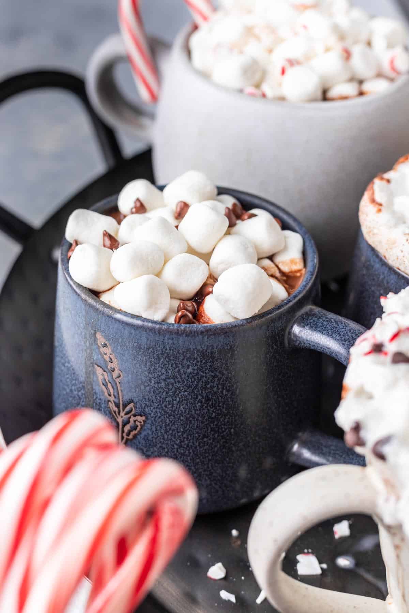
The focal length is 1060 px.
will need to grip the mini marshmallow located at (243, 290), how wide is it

Roughly 1.6 cm

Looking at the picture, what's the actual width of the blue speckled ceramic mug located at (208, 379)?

Roughly 10.1 cm

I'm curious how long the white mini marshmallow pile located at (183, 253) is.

Roughly 7.6 cm

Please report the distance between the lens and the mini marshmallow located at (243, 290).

Roughly 31.5 cm

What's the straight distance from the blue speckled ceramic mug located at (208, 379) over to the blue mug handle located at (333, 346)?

Roughly 3.9 cm

